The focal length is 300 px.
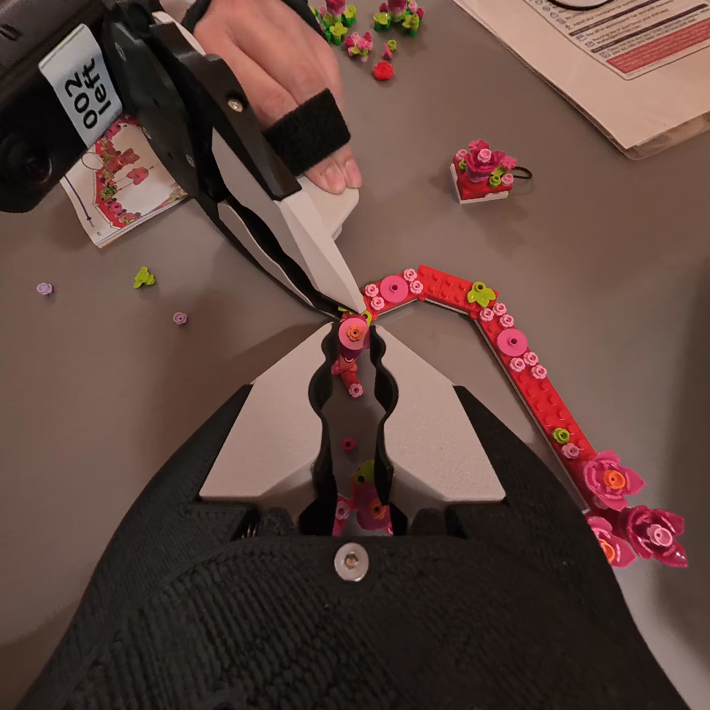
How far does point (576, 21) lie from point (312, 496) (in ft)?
1.355

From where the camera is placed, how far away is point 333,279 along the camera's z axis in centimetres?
14.9

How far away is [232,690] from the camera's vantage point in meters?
0.038

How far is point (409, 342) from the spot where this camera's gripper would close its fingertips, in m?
0.041

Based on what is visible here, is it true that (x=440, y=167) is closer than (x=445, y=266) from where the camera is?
No

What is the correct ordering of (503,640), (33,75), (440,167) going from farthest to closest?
(440,167) > (33,75) > (503,640)

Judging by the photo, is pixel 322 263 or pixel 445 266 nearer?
pixel 322 263

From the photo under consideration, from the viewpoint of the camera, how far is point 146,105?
0.469 ft

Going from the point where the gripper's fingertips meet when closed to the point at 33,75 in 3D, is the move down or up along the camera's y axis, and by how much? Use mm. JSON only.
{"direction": "up", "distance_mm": 94}

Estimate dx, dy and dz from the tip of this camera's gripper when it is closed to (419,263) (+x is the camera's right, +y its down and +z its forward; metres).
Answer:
(0.042, -0.045, 0.039)

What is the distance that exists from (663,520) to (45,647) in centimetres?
27.8

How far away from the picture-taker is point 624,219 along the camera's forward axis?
0.195 metres

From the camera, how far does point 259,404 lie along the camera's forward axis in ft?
0.290

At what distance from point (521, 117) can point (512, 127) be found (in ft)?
0.043

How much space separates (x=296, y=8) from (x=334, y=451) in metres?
0.223

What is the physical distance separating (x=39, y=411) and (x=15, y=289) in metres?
0.091

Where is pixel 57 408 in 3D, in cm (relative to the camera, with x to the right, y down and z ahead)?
(-17.4, 3.1, 17.4)

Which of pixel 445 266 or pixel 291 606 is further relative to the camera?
pixel 445 266

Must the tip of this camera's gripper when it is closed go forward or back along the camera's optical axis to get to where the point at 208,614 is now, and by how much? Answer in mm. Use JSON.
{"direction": "back", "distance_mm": 109}

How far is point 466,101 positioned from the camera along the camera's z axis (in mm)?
231

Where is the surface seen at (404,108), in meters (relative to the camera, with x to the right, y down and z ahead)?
(0.039, -0.193, 0.232)

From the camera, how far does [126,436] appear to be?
16.8 centimetres

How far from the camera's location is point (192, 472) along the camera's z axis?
0.069 meters

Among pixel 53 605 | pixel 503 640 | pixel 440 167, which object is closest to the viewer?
pixel 503 640

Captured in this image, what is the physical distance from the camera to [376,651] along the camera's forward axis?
1.61 inches

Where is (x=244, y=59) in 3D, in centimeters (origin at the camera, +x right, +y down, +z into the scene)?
(-4.9, -13.1, 13.2)

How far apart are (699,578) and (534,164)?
0.252 metres
